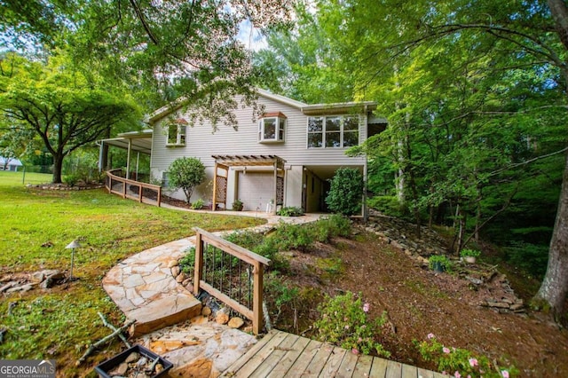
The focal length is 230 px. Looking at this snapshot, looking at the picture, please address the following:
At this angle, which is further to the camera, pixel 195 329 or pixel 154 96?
pixel 154 96

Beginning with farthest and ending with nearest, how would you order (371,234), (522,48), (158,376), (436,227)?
(436,227) → (371,234) → (522,48) → (158,376)

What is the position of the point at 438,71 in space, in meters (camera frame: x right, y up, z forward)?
(3.33, 2.53, 5.02)

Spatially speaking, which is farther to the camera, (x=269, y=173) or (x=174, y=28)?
(x=269, y=173)

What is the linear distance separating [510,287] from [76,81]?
55.8 ft

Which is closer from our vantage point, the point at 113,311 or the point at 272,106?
the point at 113,311

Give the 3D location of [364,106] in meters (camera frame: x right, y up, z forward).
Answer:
(2.93, 3.00, 8.52)

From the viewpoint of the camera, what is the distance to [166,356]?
2.14 m

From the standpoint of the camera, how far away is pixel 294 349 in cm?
222

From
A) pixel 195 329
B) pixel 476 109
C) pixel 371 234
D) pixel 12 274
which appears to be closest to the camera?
pixel 195 329

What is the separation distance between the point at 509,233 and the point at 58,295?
1296 centimetres

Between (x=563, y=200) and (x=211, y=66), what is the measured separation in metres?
6.62

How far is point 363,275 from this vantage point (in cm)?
452

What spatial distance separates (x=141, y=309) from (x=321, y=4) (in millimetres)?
6113

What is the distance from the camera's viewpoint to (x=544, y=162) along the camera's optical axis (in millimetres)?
5984

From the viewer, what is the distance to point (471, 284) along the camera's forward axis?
15.5 ft

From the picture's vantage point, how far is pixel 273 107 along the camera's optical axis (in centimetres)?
1127

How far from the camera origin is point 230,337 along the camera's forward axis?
2.46m

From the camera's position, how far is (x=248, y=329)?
8.58 ft

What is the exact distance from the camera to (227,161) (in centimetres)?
1093

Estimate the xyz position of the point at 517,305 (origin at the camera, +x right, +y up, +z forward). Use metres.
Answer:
(4.11, -2.05, 4.10)

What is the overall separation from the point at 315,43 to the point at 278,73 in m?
5.54

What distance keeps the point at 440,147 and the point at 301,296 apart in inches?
257
